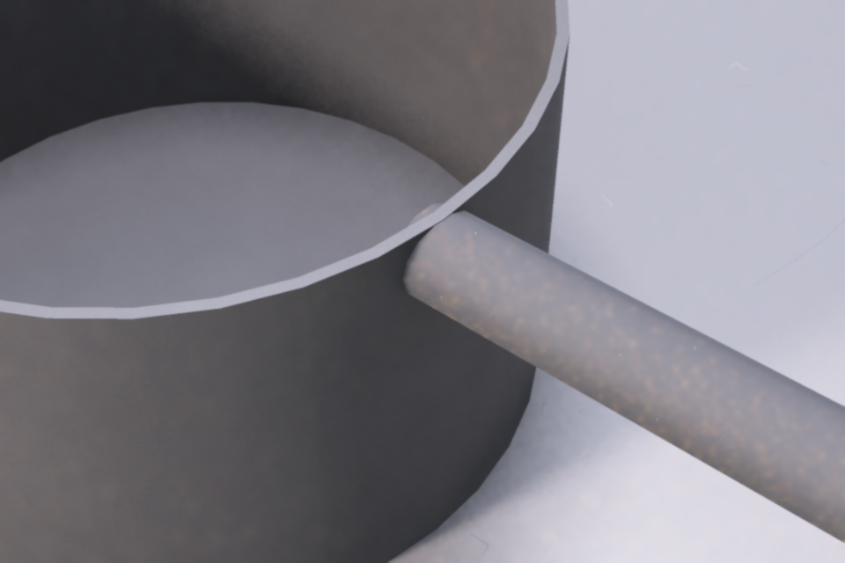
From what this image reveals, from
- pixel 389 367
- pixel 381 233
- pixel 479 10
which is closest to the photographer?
pixel 389 367

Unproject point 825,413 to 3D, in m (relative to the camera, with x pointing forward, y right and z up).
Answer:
(0.323, 0.072, -0.024)

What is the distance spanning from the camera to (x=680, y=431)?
337 millimetres

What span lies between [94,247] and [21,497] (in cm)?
13.1

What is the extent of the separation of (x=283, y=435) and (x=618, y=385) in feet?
0.29

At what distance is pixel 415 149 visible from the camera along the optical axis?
0.56m

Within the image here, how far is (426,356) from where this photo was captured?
16.22 inches

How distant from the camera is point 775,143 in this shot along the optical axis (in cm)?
56.7

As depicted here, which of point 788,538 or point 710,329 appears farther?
point 710,329

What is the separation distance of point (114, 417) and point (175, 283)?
0.452ft

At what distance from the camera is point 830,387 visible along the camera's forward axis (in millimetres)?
499

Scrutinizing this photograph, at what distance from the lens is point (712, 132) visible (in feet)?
1.87

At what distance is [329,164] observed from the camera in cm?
55.7

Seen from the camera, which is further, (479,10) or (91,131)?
(91,131)

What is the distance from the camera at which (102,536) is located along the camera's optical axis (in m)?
0.42

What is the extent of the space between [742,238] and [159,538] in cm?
20.8

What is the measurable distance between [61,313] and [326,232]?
0.18m

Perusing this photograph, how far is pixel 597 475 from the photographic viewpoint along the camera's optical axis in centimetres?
47.9

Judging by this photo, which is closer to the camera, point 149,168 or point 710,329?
point 710,329

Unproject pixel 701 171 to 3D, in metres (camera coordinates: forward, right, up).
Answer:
(0.559, 0.086, 0.034)

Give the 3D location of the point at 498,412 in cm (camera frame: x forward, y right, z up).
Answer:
(46.4, 2.0, -3.4)

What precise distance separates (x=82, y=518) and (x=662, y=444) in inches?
6.24

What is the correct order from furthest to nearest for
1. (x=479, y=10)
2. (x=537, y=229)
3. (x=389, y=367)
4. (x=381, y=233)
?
(x=381, y=233), (x=479, y=10), (x=537, y=229), (x=389, y=367)
